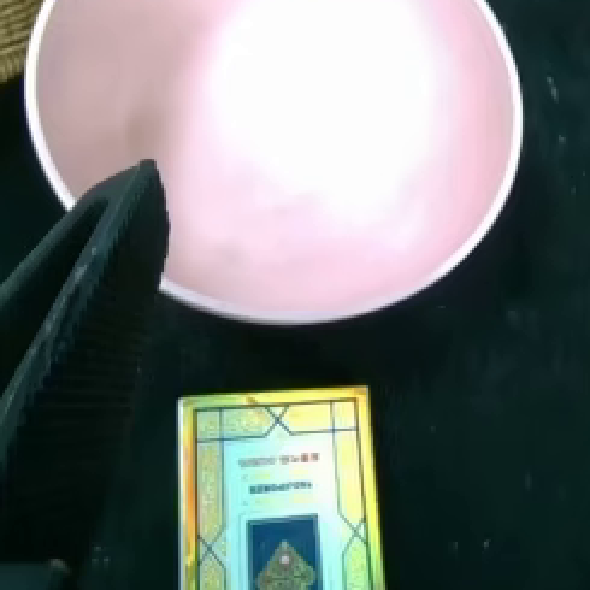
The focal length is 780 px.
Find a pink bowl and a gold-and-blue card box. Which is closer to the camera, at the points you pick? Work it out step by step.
Pink bowl: pixel (268, 44), depth: about 29.6 cm
Gold-and-blue card box: pixel (278, 490), depth: about 23.9 cm
Depths: 23.9 < 29.6
Closer to the camera: gold-and-blue card box
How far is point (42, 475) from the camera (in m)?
0.08
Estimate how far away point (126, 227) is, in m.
0.10
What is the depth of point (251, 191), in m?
0.28
